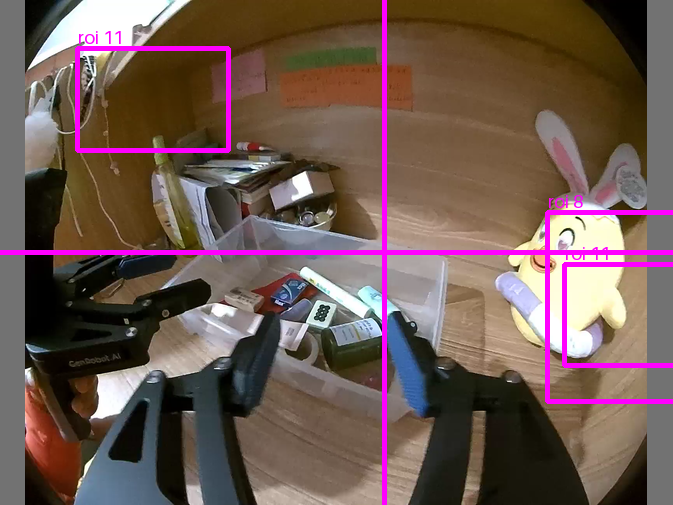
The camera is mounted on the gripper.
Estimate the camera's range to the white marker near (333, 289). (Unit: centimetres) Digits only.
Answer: 28.1
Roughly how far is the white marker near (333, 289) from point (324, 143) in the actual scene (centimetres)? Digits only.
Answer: 22.4
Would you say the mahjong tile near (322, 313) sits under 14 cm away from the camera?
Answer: No
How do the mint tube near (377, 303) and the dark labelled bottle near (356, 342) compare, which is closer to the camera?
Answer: dark labelled bottle
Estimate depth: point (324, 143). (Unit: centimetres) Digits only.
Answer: 34.3
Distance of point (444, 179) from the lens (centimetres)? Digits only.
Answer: 29.0
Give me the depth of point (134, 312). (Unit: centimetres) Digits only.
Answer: 9.4
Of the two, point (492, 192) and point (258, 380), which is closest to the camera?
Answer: point (258, 380)
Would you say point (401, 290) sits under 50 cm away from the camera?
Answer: Yes
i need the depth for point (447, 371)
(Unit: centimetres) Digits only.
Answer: 6.6
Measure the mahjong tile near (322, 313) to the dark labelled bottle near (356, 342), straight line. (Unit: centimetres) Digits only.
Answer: 6.8
